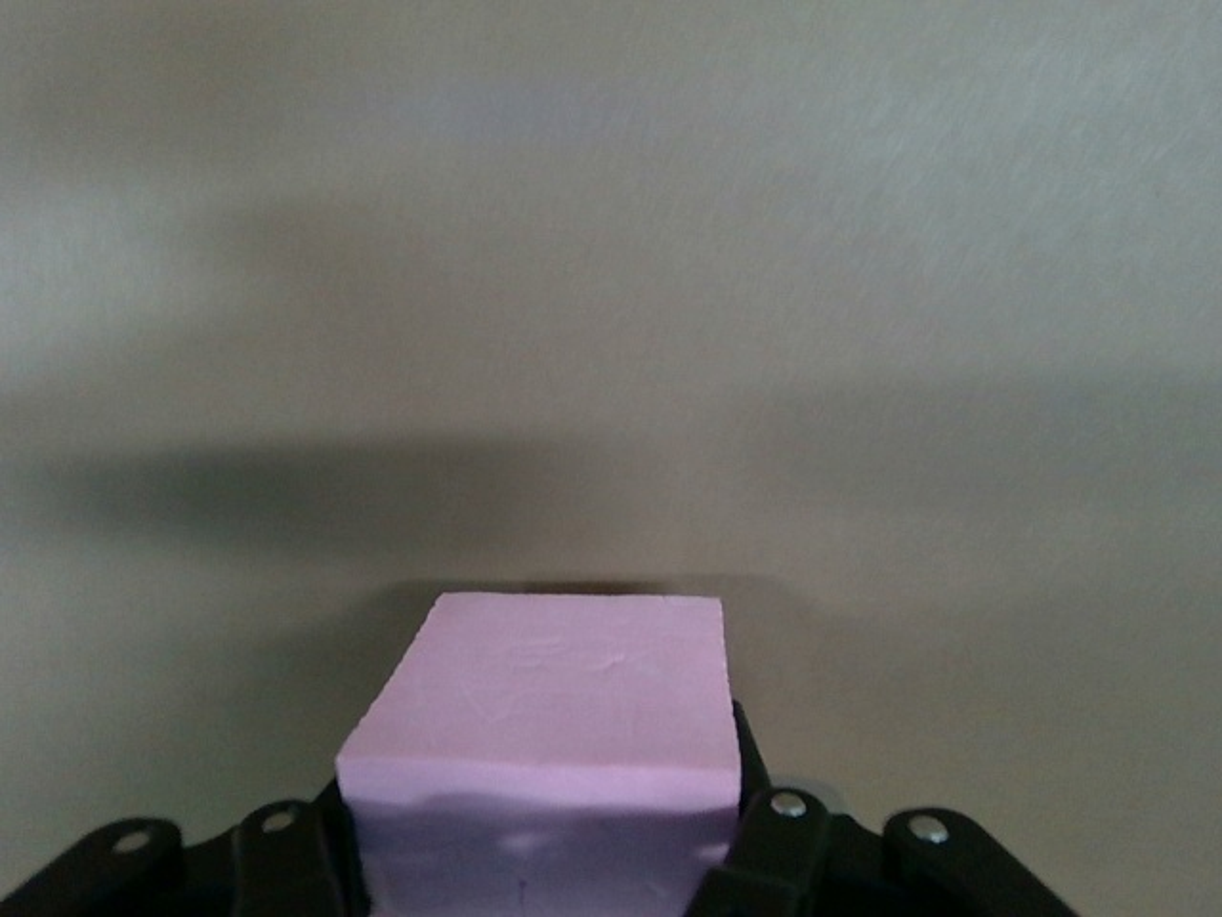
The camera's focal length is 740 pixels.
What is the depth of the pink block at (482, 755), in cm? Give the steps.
Physical size ≈ 6.1 cm
Endpoints: (338, 755), (737, 755)
Size in pixels = 737 - 338 = 399 px
Depth = focal length * physical size / size in pixels = 740 * 6.1 / 399 = 11.3 cm
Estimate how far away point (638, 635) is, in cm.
14.6
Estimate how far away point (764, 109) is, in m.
0.173
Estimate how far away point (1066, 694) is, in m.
0.195
